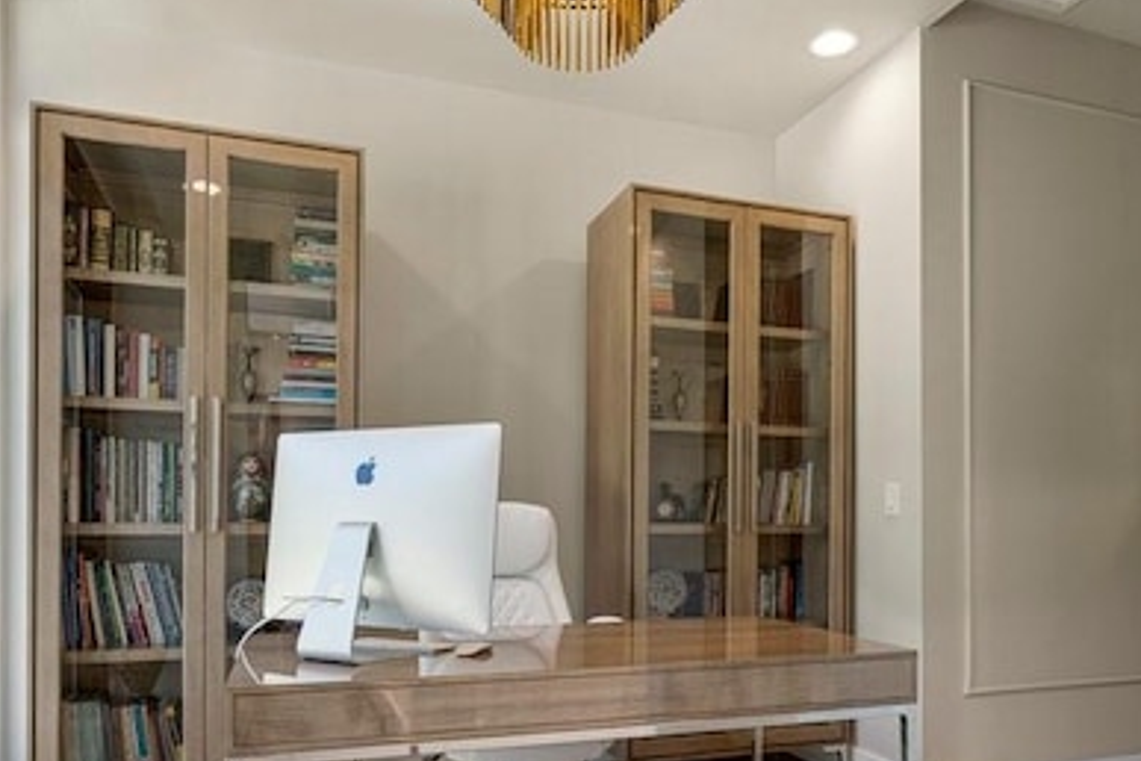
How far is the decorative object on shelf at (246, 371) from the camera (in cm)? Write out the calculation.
Edges: (248, 345), (246, 403)
Physical size ~ 18.1 cm
Size in the image = sqrt((248 - 246)**2 + (403 - 345)**2) = 58 px
Focal length ~ 900 px
Depth = focal length * physical size / size in the image = 900 * 18.1 / 58 = 280.9 cm
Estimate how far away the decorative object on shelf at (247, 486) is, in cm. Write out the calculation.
Edges: (250, 452), (250, 521)
Physical size ~ 21.6 cm
Size in the image = 521 - 452 = 69 px
Depth = focal length * physical size / size in the image = 900 * 21.6 / 69 = 281.7 cm
